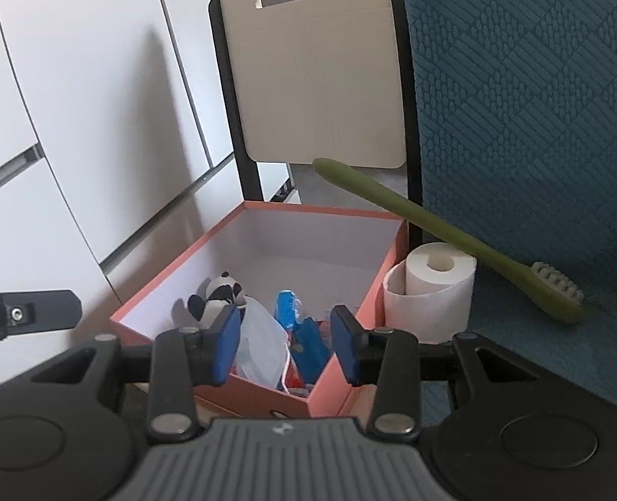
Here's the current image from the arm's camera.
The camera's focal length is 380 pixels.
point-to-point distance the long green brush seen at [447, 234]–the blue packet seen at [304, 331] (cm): 22.9
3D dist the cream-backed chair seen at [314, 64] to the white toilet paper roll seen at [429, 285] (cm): 36.6
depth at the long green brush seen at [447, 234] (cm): 49.1
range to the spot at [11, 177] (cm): 41.9
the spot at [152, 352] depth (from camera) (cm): 8.3
